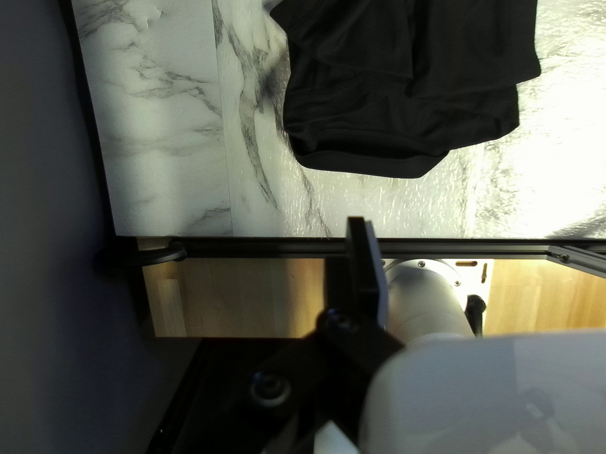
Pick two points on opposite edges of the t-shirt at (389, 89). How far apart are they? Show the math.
Actual size ~ 24.9 cm
Endpoints: (287, 89), (516, 89)
Size in the image = 516 - 287 = 229 px
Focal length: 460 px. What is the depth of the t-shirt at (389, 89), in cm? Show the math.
Depth = focal length * actual size / size in the image = 460 * 24.9 / 229 = 50.0 cm
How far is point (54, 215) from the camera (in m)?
0.512
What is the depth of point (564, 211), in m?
0.557
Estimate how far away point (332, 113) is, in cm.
49.1
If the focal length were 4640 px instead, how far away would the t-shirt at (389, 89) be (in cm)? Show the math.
Depth = focal length * actual size / size in the image = 4640 * 24.9 / 229 = 504.5 cm
